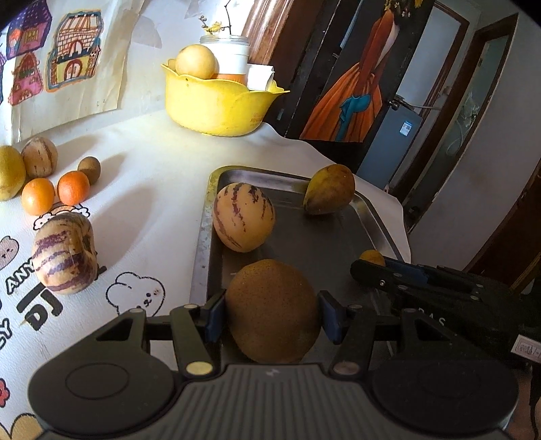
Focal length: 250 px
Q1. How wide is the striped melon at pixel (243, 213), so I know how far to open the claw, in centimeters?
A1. 5 cm

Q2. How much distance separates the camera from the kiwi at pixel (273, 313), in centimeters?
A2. 11 cm

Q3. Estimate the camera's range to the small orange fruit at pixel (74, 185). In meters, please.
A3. 0.17 m

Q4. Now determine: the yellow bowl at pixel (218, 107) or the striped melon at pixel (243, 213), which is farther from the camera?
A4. the yellow bowl

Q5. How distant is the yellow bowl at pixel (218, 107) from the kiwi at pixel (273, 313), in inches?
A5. 12 in

